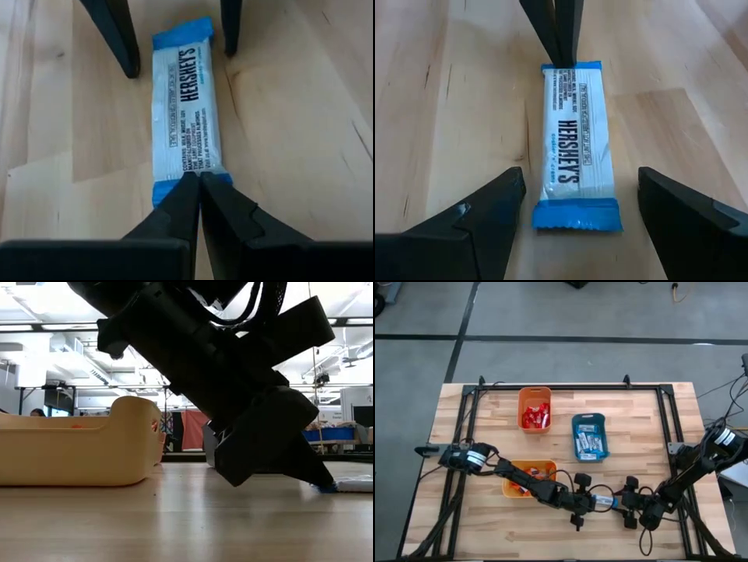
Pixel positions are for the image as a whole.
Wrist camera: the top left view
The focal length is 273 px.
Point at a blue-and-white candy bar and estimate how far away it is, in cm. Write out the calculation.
Position in the image: (185, 108)
Edge pixels: (151, 115), (217, 107)
Size in pixels = √((217 − 151)² + (115 − 107)²) = 66 px
Physical size ≈ 3.0 cm
Distance = focal length × physical size / size in pixels = 273 × 3.0 / 66 = 12.4 cm
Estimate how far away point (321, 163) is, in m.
0.10
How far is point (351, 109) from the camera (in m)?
0.11
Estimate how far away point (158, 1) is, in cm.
17.0
